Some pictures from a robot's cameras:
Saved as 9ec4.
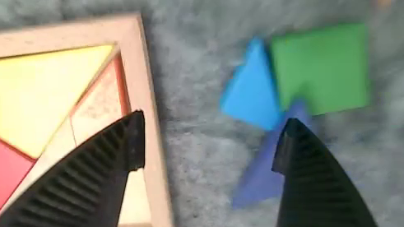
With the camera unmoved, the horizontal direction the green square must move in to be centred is left.
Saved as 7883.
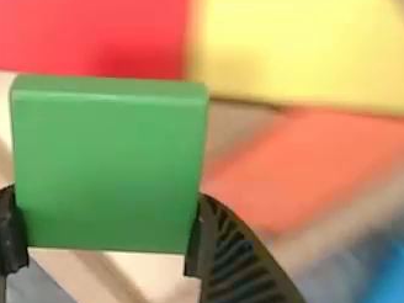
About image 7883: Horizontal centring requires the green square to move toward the right.
